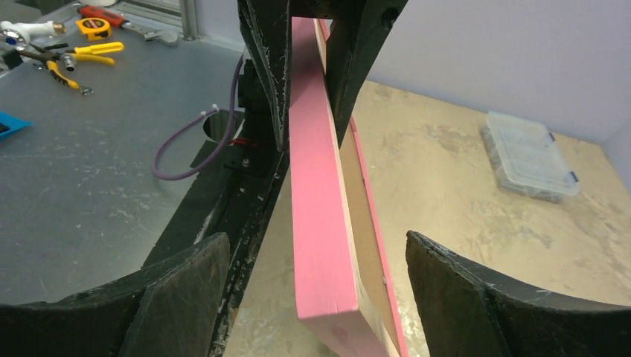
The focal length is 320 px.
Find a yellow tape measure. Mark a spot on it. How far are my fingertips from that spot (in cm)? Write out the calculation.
Where the fingertips would meet: pixel (317, 240), depth: about 14.8 cm
Yellow tape measure: pixel (95, 27), depth: about 66.8 cm
Ahead = object depth - fingertip depth = 66.8 - 14.8 = 52.0 cm
Right of the fingertips: about -47.1 cm
Down from the fingertips: about -35.1 cm
Distance = sqrt(ahead^2 + right^2 + down^2) = sqrt(52.0^2 + (-47.1)^2 + (-35.1)^2) = 78.5 cm
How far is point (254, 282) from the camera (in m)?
0.406
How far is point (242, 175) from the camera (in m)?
0.516
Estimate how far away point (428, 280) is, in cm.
11.8
